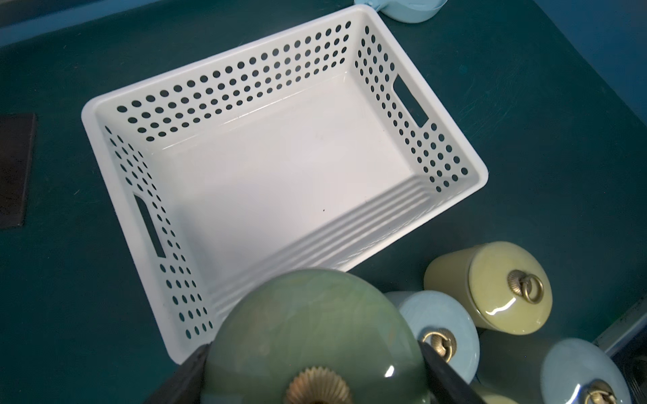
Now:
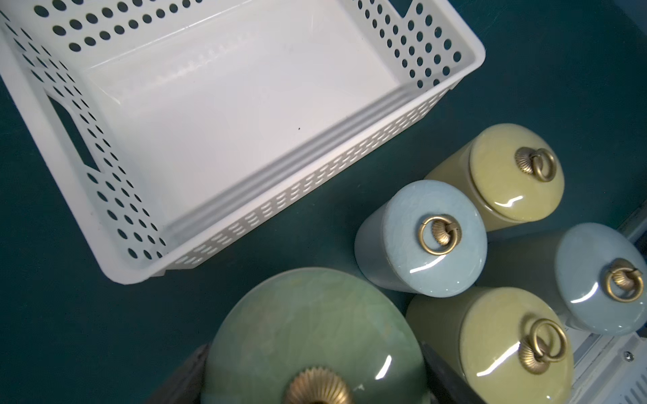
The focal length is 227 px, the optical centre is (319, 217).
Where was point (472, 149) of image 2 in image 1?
[472, 263]
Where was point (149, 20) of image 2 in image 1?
[209, 116]
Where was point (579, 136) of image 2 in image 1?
[578, 230]
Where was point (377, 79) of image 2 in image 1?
[394, 168]
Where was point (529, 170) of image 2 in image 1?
[519, 291]
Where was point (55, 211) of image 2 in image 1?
[120, 271]
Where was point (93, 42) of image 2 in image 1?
[164, 134]
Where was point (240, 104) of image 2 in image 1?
[275, 187]
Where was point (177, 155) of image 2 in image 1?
[220, 229]
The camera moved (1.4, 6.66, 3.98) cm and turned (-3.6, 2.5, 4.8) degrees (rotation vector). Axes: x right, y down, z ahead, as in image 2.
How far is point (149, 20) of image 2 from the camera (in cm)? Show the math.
Same point in image 1: (209, 116)
Lens distortion: small, but non-square pixels can throw off triangulation
Estimated depth ≈ 24.1 cm
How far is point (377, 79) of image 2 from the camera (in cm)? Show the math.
Same point in image 1: (394, 168)
Lens distortion: small, but non-square pixels can throw off triangulation
Estimated depth ≈ 27.9 cm
